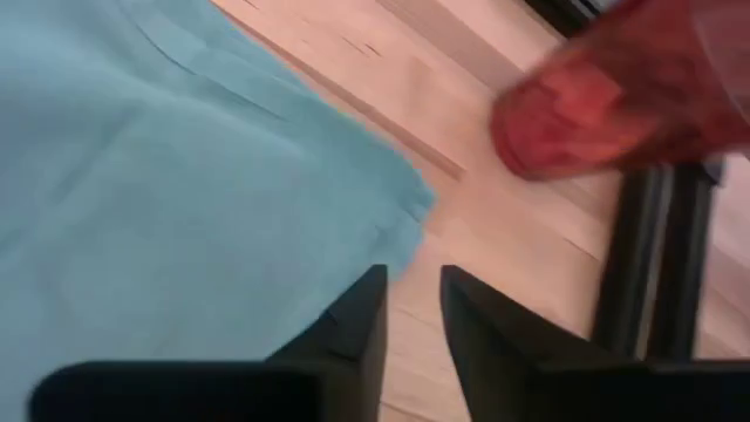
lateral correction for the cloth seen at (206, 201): left
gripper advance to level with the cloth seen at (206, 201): 0.06 meters
